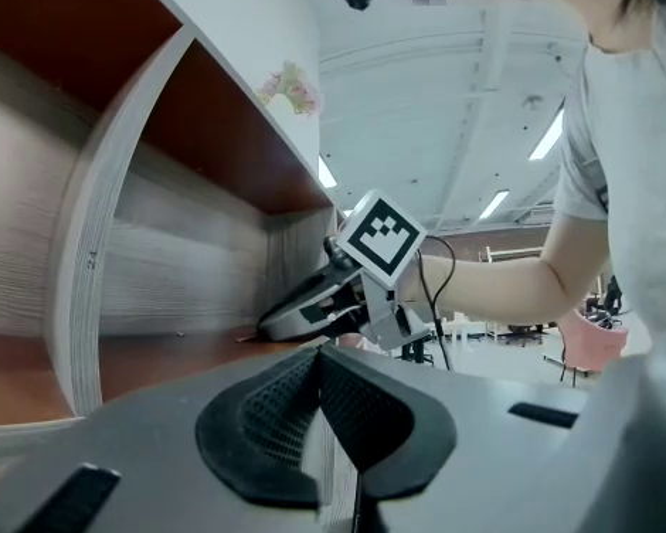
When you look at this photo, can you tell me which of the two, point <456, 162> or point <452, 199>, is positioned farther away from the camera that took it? point <452, 199>
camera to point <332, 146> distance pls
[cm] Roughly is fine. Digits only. 232
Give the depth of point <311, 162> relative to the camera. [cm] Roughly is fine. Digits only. 68
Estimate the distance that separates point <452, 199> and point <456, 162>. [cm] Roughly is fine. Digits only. 120
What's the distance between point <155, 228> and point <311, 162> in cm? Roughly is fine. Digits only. 60
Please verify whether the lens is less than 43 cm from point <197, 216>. Yes
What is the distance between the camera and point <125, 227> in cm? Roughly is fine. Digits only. 15
